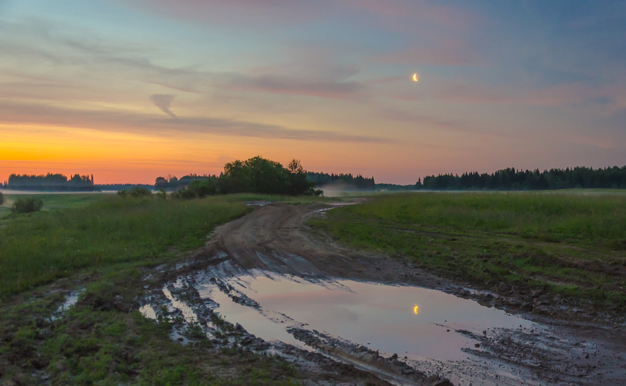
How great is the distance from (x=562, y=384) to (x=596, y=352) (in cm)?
129

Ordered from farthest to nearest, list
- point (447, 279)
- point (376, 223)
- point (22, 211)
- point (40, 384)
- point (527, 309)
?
point (22, 211) > point (376, 223) > point (447, 279) > point (527, 309) > point (40, 384)

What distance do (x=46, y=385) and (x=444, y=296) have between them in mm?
6760

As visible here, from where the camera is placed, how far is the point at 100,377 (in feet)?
14.4

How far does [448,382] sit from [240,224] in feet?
58.7

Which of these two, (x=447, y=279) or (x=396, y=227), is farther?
(x=396, y=227)

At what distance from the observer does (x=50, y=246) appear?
11.7 m

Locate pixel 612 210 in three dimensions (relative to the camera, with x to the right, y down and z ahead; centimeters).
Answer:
(1238, 73, 1670)

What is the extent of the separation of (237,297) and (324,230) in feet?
34.8

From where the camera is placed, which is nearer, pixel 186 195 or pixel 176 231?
pixel 176 231

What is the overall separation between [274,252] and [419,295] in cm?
611

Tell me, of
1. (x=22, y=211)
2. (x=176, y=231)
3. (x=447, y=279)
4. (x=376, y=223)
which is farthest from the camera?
(x=22, y=211)

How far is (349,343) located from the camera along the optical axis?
5711 mm

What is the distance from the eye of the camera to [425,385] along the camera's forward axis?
450 centimetres

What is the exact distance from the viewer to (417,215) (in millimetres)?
21984

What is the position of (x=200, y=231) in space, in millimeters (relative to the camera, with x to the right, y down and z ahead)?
(-5178, 1746, 18500)

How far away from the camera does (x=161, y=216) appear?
2073 cm

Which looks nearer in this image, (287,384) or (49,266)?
(287,384)

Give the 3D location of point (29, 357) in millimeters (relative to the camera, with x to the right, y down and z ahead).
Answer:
(-3387, 1963, 4820)

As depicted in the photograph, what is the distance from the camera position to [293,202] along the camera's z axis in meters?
43.1

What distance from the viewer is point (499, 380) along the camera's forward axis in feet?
15.0

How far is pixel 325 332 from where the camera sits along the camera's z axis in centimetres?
615

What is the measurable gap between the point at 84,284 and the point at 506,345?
817 cm
